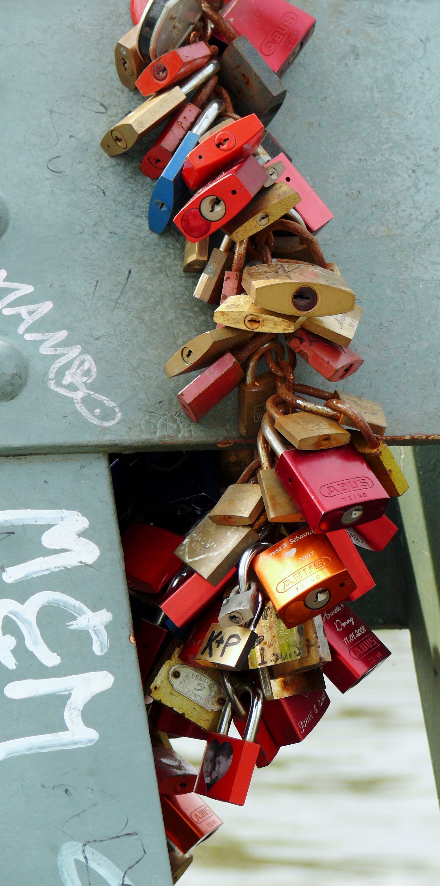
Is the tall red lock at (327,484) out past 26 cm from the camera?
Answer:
yes
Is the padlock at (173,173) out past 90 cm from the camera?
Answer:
no
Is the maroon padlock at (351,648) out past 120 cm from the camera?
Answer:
no
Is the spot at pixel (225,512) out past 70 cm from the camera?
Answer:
no
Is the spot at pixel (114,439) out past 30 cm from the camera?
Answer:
yes
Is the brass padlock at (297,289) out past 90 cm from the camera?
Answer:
no
